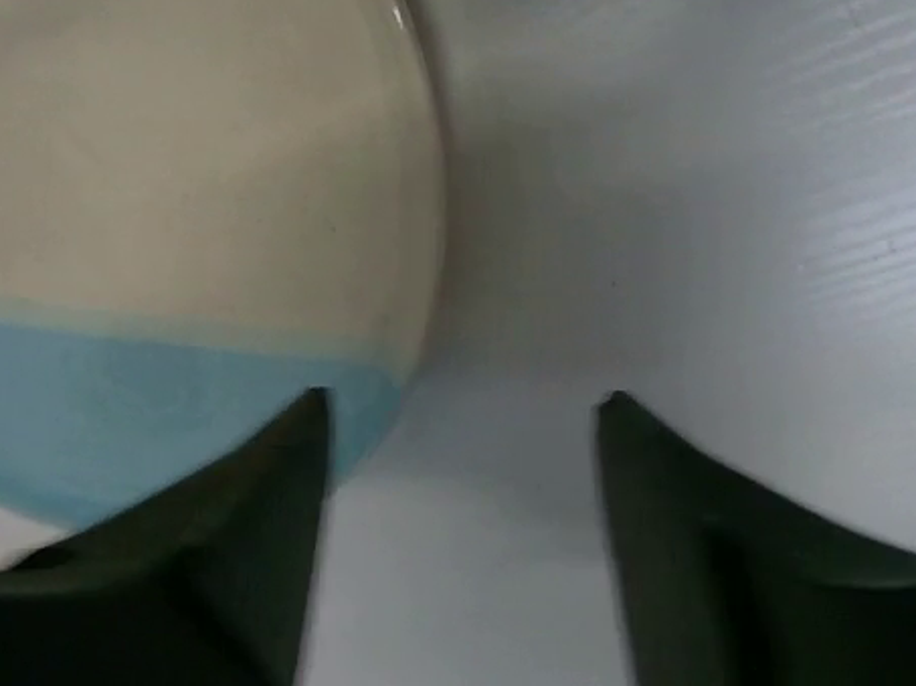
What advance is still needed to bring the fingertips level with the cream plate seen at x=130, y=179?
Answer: 0.05 metres.
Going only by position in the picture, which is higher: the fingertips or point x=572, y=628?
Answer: The fingertips.
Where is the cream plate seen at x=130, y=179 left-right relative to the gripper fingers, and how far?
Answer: Left by 0.07 metres.
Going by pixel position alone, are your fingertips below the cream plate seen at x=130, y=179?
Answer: Yes.
